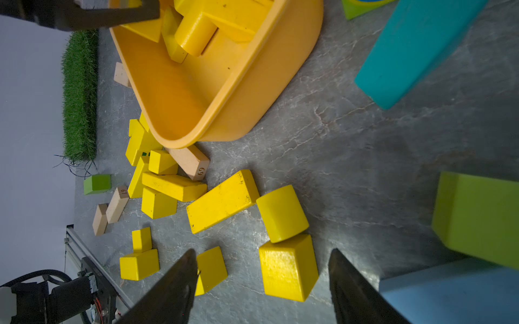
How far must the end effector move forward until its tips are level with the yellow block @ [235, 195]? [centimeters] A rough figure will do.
The yellow block @ [235, 195] is 7 cm ahead.
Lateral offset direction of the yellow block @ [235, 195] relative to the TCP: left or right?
Left, I think.
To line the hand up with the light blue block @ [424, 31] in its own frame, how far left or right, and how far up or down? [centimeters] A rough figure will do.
It's 7 cm to the right and 10 cm up.
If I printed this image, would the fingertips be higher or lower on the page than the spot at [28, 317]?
In the image, the fingertips appear higher than the spot at [28, 317].
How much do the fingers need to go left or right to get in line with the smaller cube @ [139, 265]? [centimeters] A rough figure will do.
Close to 16 cm to the left.
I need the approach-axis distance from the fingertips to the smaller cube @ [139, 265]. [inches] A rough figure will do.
About 4 in, forward only.
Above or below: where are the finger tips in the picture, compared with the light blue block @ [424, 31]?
The finger tips appear below the light blue block @ [424, 31] in the picture.
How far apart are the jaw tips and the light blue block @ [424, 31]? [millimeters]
Around 129 mm, I'd say.
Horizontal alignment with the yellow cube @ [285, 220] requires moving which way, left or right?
For the yellow cube @ [285, 220], it's right.
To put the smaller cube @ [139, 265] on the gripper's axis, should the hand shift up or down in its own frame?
For pointing at the smaller cube @ [139, 265], the required vertical shift in gripper coordinates is down.
